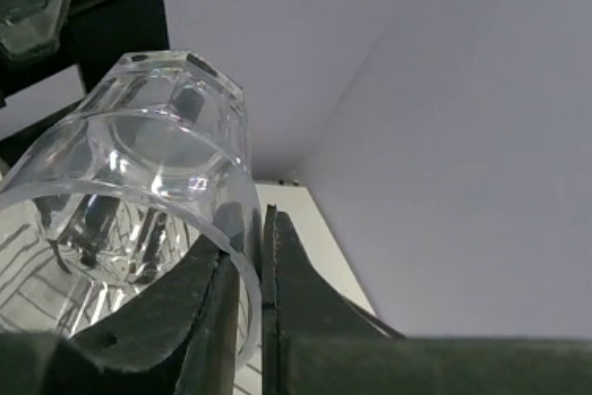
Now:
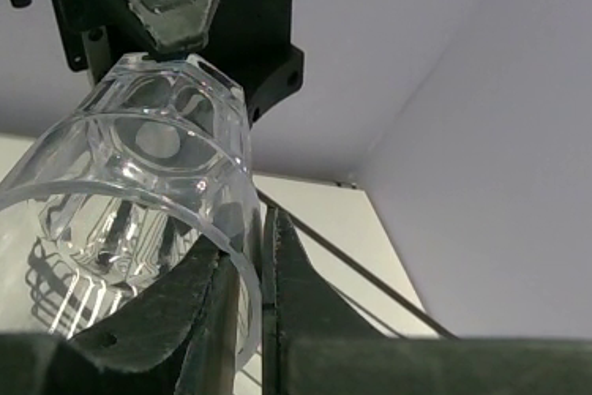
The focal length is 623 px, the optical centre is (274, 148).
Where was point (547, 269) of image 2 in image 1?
[481, 256]
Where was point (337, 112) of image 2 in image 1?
[273, 112]
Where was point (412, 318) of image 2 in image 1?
hidden
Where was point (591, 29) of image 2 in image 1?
[510, 16]
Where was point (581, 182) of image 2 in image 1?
[509, 168]
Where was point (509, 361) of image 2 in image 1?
on the gripper
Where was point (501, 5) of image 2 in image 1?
out of view
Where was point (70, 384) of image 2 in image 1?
on the gripper
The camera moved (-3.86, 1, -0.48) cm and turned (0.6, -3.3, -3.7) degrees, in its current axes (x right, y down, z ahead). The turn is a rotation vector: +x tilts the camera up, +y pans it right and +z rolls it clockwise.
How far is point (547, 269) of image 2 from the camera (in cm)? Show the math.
Same point in image 1: (481, 256)
Lens distortion: small
Corrected for the turn = (481, 256) rotated by (-0.6, 3.3, 3.7) degrees = (514, 280)
Disparity in x = 514 - 547 = -33 px
Pixels from centre = 514 - 274 = 240 px
Depth = (focal length * move right - pixels from centre * move ahead) / disparity = (623 * (-3.86) - 240 * (-0.48)) / (-33) = (-2404.78 - (-115.2)) / (-33) = -2289.58 / (-33) = 69.4 cm
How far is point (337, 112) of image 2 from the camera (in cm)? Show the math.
Same point in image 1: (273, 112)
Lens distortion: small
Corrected for the turn = (273, 112) rotated by (-0.6, 3.3, 3.7) degrees = (311, 120)
Disparity in x = 311 - 337 = -26 px
Pixels from centre = 311 - 274 = 37 px
Depth = (focal length * move right - pixels from centre * move ahead) / disparity = (623 * (-3.86) - 37 * (-0.48)) / (-26) = (-2404.78 - (-17.76)) / (-26) = -2387.02 / (-26) = 91.8 cm
